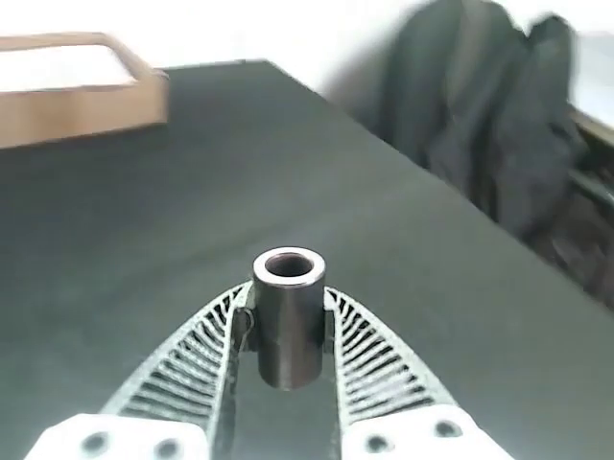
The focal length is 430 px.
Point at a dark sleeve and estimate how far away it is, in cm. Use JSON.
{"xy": [289, 331], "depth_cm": 11.7}
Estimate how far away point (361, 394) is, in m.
0.09
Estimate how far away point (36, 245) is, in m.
0.34
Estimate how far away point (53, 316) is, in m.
0.30
